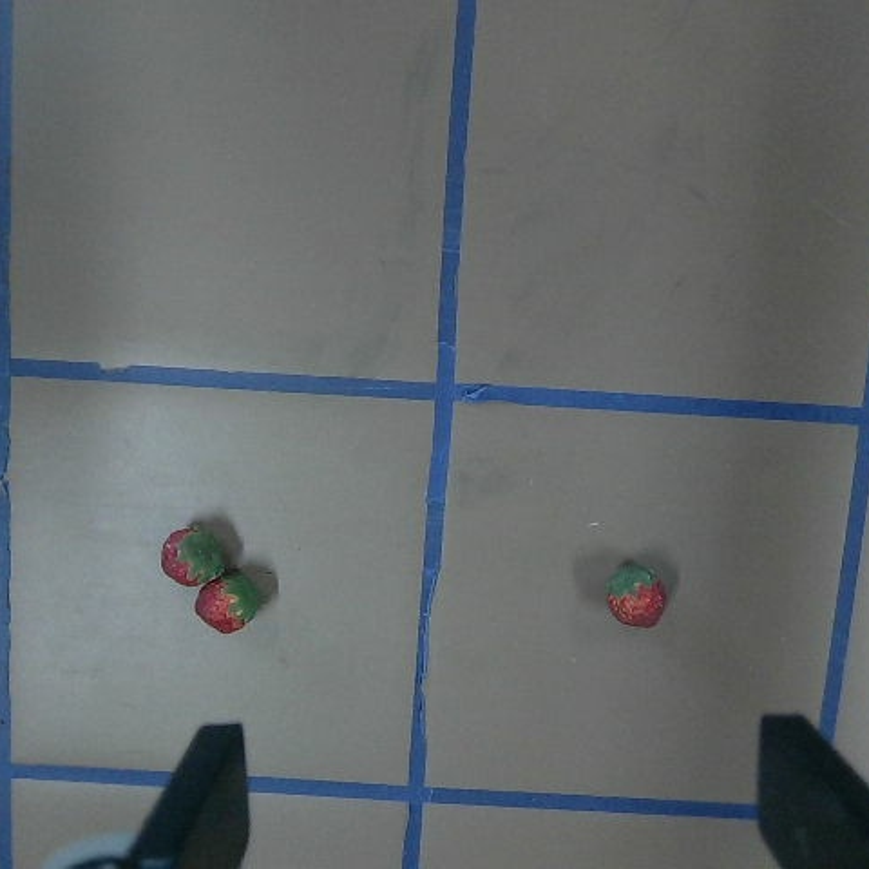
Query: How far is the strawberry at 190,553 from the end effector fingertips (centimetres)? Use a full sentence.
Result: The straight-line distance between the gripper tips and the strawberry at 190,553 is 32.0 cm.
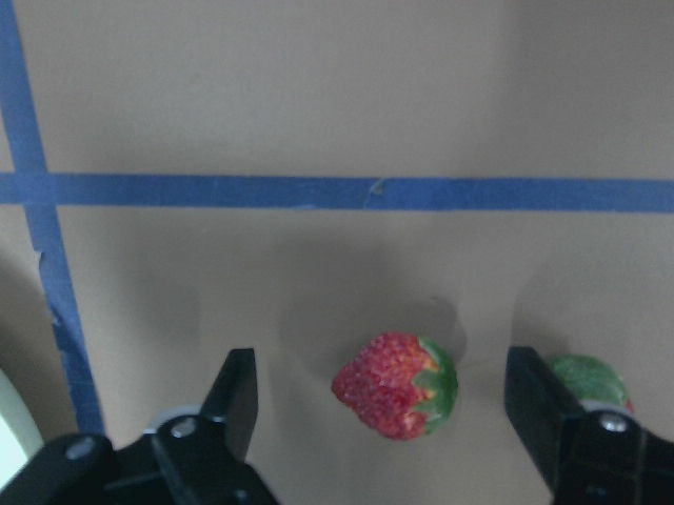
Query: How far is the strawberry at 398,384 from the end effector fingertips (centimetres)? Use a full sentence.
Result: The straight-line distance between the gripper tips and the strawberry at 398,384 is 2.3 cm.
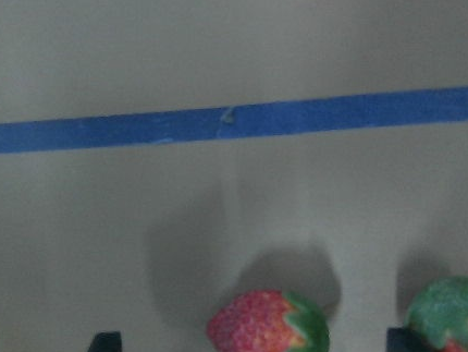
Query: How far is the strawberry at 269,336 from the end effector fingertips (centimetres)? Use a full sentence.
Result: The straight-line distance between the gripper tips and the strawberry at 269,336 is 2.7 cm.
